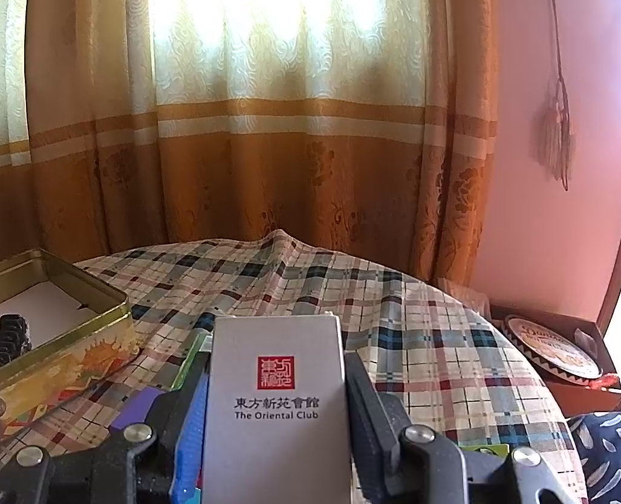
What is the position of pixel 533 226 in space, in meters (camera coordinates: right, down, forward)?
(0.506, -0.061, 0.733)

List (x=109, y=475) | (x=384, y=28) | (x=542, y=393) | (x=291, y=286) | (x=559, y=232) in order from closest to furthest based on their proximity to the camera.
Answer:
(x=109, y=475), (x=542, y=393), (x=291, y=286), (x=384, y=28), (x=559, y=232)

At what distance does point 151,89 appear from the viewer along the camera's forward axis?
0.64m

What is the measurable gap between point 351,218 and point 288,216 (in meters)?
0.12

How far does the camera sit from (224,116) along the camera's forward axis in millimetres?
674

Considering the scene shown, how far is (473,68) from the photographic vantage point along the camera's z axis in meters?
0.51

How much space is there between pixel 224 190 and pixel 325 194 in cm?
20.5

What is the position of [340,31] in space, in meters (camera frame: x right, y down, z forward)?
(0.062, -0.394, 0.580)

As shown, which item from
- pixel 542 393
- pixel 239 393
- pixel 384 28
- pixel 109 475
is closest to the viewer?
pixel 109 475

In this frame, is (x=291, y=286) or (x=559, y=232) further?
(x=559, y=232)

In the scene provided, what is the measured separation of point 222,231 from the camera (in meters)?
0.75

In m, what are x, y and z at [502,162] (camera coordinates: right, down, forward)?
(0.409, -0.190, 0.699)

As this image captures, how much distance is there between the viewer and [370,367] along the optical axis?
0.864 ft

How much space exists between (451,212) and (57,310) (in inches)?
23.20

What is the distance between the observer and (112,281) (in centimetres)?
38.1

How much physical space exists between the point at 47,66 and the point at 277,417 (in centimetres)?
83.9

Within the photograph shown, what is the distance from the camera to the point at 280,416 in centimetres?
9.5

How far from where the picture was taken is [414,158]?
2.007 feet

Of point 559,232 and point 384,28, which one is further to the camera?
point 559,232

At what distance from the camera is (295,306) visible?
0.34 metres

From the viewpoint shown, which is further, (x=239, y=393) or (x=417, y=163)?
(x=417, y=163)

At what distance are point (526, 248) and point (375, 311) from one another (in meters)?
0.61
